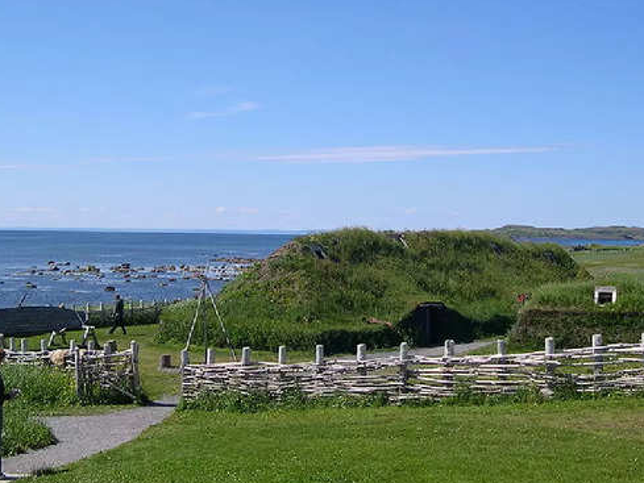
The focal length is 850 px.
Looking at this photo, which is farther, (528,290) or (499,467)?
(528,290)

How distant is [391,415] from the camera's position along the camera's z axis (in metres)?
18.5

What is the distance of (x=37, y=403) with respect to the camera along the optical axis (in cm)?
2403

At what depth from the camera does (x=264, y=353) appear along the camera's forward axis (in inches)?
1352

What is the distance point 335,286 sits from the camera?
3953 centimetres

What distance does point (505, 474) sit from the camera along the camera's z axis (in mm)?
12259

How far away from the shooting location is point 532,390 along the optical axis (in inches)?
759

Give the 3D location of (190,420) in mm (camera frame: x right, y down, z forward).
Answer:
(-3135, 4268, 20540)

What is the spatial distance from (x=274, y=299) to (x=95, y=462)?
74.7 feet

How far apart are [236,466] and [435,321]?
26.1 metres

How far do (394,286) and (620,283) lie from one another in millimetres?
12333

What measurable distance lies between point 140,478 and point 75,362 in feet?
38.7

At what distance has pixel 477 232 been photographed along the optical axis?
1989 inches

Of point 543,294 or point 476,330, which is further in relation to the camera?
point 476,330

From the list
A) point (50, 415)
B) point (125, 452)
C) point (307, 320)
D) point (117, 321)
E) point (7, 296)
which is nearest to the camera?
point (125, 452)

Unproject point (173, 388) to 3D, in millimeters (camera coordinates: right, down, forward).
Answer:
(-4617, 4578, 26732)

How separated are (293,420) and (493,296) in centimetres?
2683

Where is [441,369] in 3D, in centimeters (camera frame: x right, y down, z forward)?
(282, 300, 2001)

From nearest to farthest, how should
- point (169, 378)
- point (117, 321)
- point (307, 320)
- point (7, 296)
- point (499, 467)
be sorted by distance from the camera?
point (499, 467)
point (169, 378)
point (307, 320)
point (117, 321)
point (7, 296)

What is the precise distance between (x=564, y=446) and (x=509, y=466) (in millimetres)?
1685

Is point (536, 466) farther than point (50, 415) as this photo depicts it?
No

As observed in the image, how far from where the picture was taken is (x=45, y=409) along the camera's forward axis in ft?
76.7

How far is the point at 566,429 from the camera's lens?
1539cm
